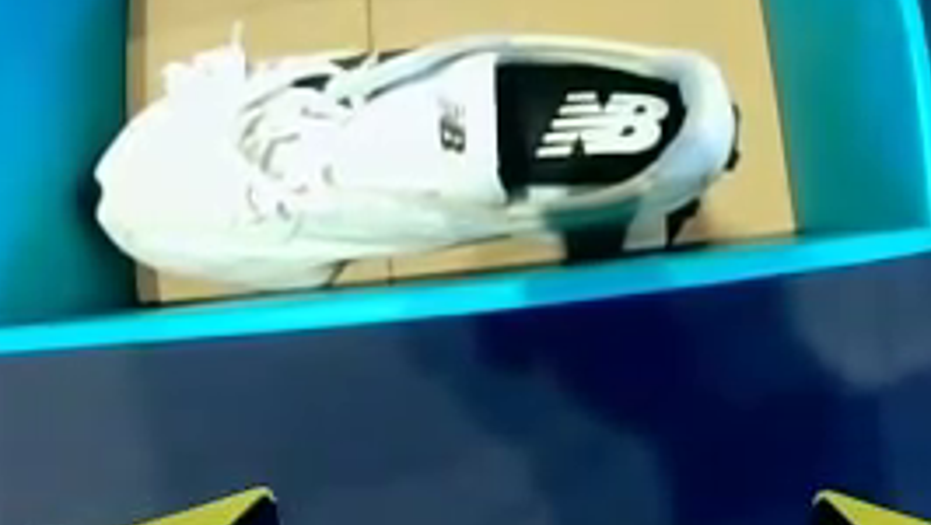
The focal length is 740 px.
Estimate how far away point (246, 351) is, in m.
0.36
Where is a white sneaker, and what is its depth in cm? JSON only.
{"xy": [428, 152], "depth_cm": 25.8}
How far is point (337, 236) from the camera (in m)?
0.29
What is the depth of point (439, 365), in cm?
36.7
